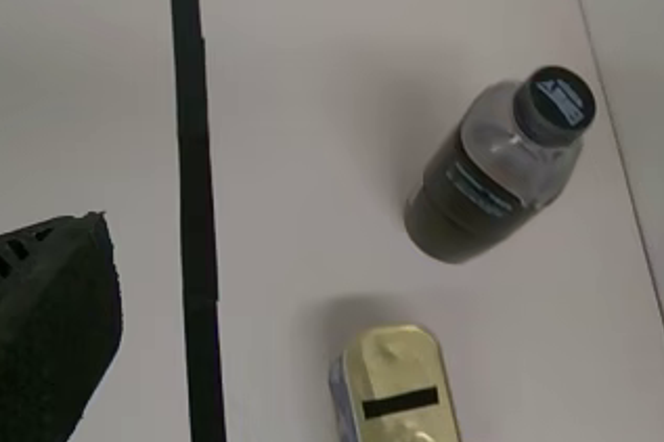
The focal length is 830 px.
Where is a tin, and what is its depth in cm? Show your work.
Position in the image: (403, 424)
Edge pixels: (340, 436), (452, 410)
Apparent span = √((452 - 340)² + (436 - 410)²) = 115 px
True span ≈ 6.2 cm
Distance = focal length · true span / apparent span = 830 · 6.2 / 115 = 44.7 cm
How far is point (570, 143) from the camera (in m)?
0.42
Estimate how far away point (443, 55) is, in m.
0.61
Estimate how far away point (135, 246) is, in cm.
46.7
